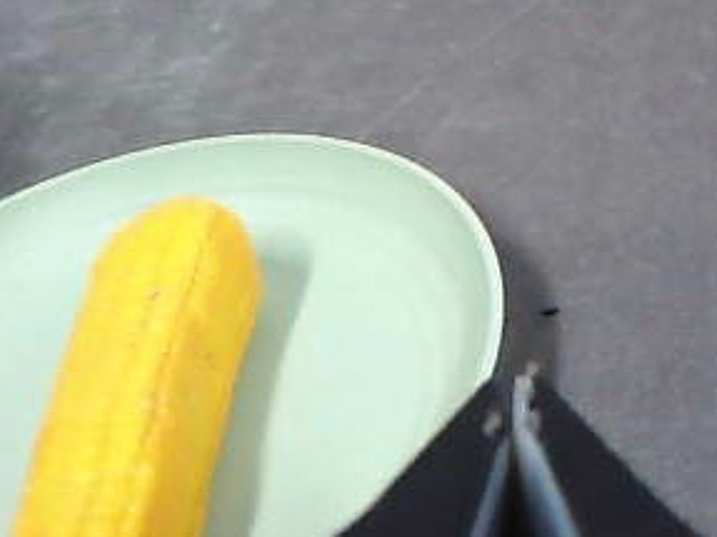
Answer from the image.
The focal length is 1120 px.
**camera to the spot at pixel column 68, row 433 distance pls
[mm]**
About 262 mm.

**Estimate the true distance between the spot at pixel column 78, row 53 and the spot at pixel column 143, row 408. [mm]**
About 290 mm.

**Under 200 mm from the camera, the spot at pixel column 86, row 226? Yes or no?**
No.

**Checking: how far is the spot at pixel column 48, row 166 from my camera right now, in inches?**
About 17.3 in.

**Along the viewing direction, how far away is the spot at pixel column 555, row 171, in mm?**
About 359 mm.

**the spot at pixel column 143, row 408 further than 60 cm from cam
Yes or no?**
No.

